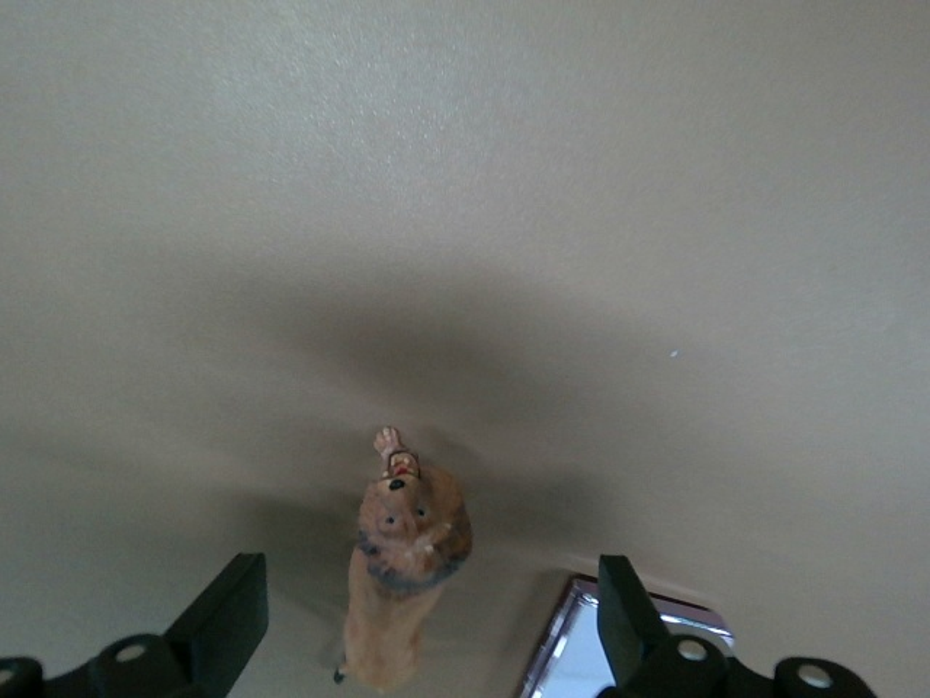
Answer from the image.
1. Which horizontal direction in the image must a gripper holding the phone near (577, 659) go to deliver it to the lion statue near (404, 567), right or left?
left
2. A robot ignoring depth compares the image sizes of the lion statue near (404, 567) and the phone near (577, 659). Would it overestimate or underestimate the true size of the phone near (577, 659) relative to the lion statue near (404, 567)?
underestimate
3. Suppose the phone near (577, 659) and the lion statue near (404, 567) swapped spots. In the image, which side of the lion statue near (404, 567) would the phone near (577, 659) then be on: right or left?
left
